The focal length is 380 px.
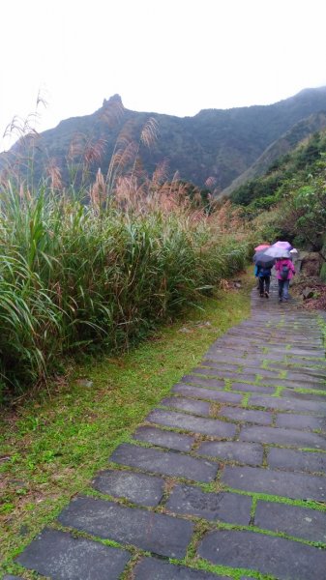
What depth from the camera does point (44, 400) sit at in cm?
224

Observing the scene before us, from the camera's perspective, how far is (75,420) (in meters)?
2.10

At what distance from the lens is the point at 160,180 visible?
5.20 metres

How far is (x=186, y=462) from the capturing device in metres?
1.70

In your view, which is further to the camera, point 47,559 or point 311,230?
point 311,230

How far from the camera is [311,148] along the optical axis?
71.5ft

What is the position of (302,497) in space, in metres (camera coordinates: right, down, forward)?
(0.54, 0.81, 1.49)

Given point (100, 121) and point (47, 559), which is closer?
point (47, 559)

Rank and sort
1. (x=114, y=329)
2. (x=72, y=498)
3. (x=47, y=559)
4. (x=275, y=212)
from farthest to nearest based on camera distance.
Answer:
(x=275, y=212) → (x=114, y=329) → (x=72, y=498) → (x=47, y=559)

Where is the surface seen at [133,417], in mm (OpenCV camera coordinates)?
(-162, 712, 2139)

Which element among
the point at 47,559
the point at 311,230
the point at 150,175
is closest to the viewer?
the point at 47,559

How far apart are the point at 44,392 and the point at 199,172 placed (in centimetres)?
5364

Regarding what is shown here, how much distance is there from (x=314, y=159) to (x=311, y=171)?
7258 mm

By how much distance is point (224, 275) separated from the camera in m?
7.90

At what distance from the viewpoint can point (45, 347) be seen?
7.85ft

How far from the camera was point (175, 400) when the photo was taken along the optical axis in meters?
2.34

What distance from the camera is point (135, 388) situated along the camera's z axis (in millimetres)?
2553

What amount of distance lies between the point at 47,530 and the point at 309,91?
8971cm

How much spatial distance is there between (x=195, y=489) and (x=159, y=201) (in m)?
3.73

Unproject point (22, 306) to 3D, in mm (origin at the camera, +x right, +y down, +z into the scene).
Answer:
(-820, 99, 2234)

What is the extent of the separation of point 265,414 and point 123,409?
2.68 feet

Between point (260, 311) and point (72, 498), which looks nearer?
point (72, 498)

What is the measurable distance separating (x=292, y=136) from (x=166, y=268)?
43.5 meters
